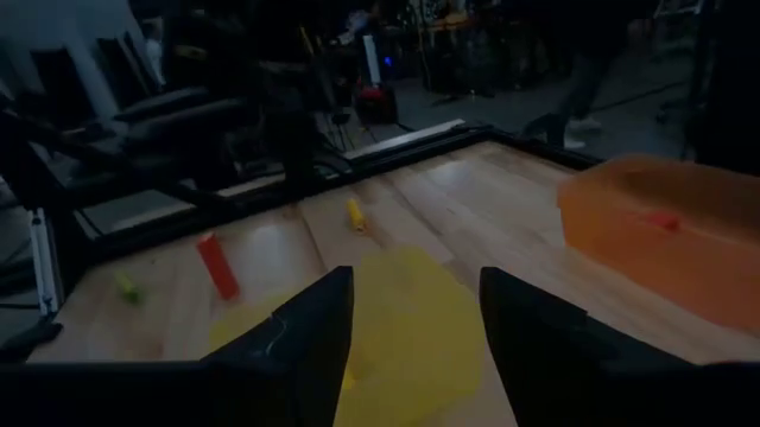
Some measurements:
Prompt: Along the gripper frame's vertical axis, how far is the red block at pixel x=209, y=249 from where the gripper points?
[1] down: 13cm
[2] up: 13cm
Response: [1]

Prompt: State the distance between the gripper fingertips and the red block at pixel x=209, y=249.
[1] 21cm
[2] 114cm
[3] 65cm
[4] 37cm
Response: [4]

